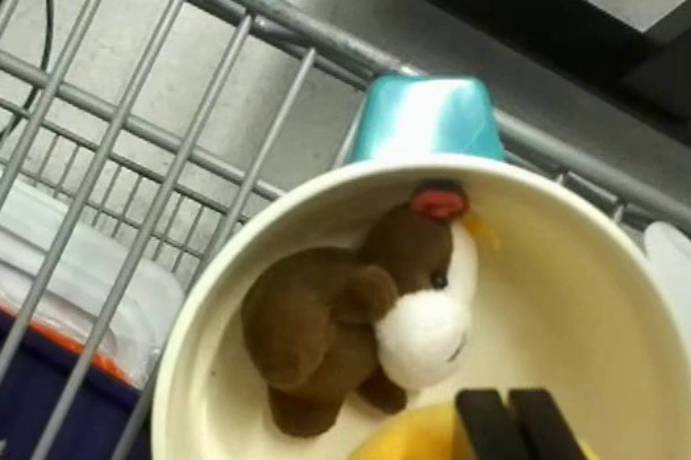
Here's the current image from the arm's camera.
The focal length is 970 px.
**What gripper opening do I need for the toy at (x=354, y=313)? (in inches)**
~1.5 in

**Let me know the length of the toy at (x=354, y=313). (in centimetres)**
~6.0 cm

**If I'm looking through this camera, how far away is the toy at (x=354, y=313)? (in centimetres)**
~22.7 cm

